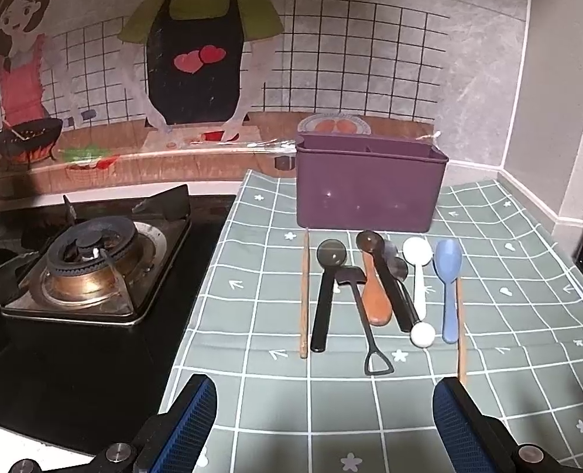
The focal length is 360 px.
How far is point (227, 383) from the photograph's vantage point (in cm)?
25.1

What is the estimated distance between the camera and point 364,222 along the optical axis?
0.456m

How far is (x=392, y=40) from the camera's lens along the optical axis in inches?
19.48

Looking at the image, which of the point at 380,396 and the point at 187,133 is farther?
the point at 187,133

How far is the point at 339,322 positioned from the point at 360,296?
0.040 metres

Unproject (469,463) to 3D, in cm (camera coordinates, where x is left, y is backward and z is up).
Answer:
(-4.4, -6.8, -5.6)

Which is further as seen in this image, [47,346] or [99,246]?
[99,246]

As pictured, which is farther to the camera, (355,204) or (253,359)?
(355,204)

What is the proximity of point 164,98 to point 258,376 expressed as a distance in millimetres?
493

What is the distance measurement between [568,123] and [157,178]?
66.7cm

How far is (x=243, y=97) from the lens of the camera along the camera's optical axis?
21.88 inches

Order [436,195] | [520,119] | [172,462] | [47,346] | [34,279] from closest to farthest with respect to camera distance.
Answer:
[172,462] < [47,346] < [34,279] < [436,195] < [520,119]

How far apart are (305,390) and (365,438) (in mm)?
59

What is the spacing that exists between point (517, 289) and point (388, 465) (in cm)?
27.4

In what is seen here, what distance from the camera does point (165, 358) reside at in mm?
271

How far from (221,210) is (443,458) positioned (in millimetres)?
409

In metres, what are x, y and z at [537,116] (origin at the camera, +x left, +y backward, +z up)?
(-0.385, -0.457, 0.209)

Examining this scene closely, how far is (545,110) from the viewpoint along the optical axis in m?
0.435

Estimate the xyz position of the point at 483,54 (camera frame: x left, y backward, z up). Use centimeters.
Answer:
(-30.9, -48.7, 31.9)

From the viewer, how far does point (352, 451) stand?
20.2cm

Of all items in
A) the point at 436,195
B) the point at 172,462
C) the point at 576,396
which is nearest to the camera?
the point at 172,462

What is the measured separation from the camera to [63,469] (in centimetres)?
6.2

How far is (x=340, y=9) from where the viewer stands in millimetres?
476
